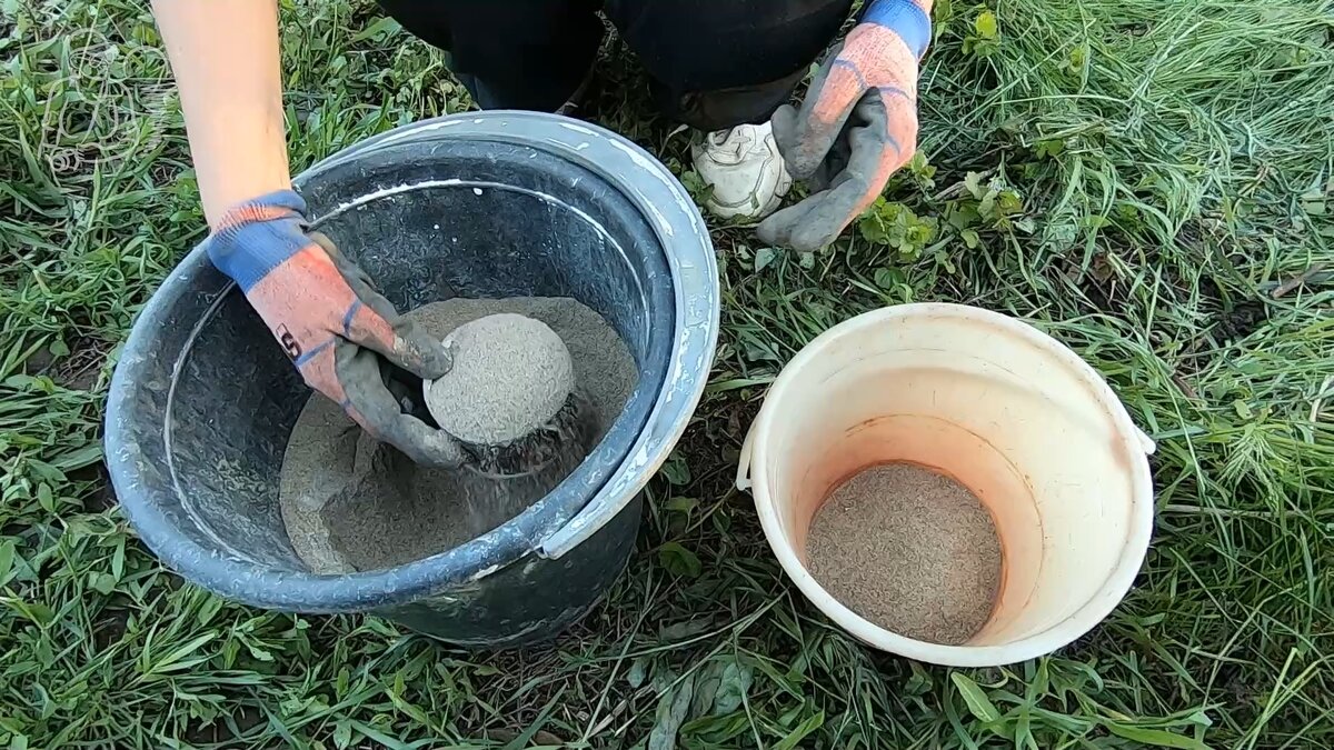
(1) Report the point-to-point distance between the white sneaker at pixel [742, 171] and the dirty work glove at pixel [329, 320].
1: 17.5 inches 2: 35.8 inches
Solution: 1: 17.5 inches
(2) I want the one farther from the camera, the surface at [71, 89] or the dirty work glove at pixel [329, 320].
1: the dirty work glove at pixel [329, 320] 2: the surface at [71, 89]
Solution: 2: the surface at [71, 89]
(3) Looking at this photo, what's the depth of the bucket rim at pixel [483, 555]?
1: 16.4 inches 2: 48.3 inches 3: 82.7 inches 4: 28.2 inches
Solution: 4: 28.2 inches
(4) Looking at this photo, is the surface at [83, 301] or the surface at [792, 13] farther from where the picture was taken?
1: the surface at [83, 301] 2: the surface at [792, 13]
Solution: 1: the surface at [83, 301]
(5) I'd like the distance from the camera to the white plastic bucket.
1: 38.7 inches 2: 83.4 inches 3: 18.0 inches 4: 8.4 inches
Solution: 1: 38.7 inches
(6) From the white plastic bucket at pixel [973, 440], how far is the bucket rim at pixel [483, 555]?
1: 16.4 inches 2: 10.6 inches
Solution: 1: 16.4 inches
